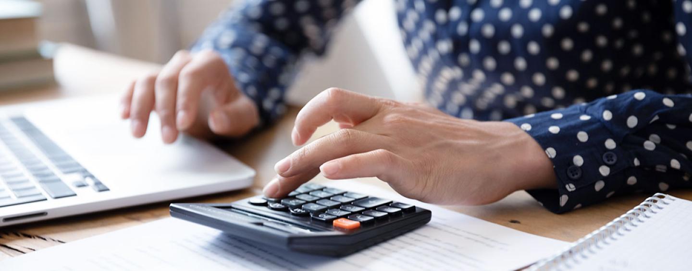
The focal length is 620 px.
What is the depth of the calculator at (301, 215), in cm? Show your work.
Edge pixels: (170, 206), (431, 215)
True size ≈ 18.8 cm
Apparent size = √((431 - 170)² + (215 - 206)²) = 261 px
Distance = focal length × true size / apparent size = 620 × 18.8 / 261 = 44.7 cm
